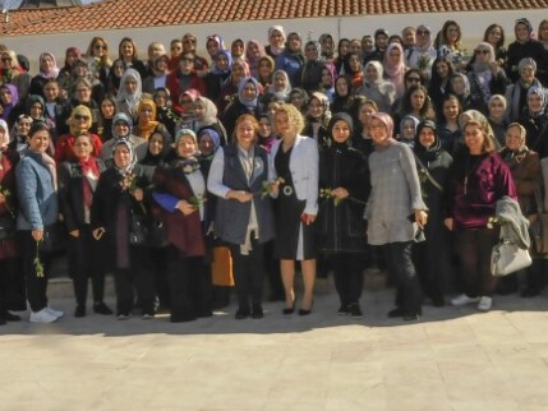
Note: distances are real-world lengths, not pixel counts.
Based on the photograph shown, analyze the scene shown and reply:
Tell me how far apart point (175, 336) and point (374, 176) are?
2290mm

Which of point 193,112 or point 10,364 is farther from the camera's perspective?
point 193,112

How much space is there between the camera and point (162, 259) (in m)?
8.29

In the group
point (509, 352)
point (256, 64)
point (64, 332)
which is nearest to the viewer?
point (509, 352)

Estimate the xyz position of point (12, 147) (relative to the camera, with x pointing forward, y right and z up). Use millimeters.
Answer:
(8984, -2751, 616)

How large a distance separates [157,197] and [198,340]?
5.11 ft

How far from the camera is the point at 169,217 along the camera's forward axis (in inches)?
313

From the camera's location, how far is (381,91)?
9296mm

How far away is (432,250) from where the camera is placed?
7993 mm

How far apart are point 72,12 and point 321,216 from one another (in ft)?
61.0

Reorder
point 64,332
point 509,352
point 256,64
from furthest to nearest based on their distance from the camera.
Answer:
point 256,64, point 64,332, point 509,352

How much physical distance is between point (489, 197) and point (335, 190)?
1.45 metres

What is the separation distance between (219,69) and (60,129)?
218 centimetres

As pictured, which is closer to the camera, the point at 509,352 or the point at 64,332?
the point at 509,352

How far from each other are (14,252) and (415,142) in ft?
13.1

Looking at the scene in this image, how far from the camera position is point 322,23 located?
2182cm

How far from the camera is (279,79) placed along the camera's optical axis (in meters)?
9.57

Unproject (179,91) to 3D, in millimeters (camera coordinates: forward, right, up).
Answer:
(10340, -1160, 1410)

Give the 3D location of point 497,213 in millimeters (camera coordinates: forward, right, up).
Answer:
(7586, 2062, -78)

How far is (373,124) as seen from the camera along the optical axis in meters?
7.66

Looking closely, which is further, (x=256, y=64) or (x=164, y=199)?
(x=256, y=64)

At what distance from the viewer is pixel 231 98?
987 cm

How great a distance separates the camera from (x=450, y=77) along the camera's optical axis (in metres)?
9.20
